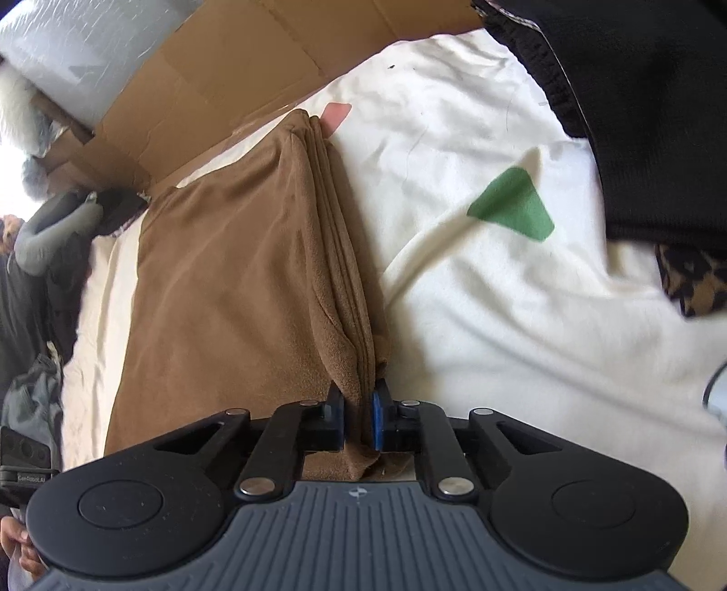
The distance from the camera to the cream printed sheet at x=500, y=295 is 15.3 cm.
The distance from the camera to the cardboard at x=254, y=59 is 35.6 cm.
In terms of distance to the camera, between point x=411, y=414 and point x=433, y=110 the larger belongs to point x=433, y=110.
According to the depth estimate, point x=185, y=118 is 46.6 cm from the camera.
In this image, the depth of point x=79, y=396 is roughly 38.3 cm.
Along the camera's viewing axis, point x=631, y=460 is 9.2 cm out.
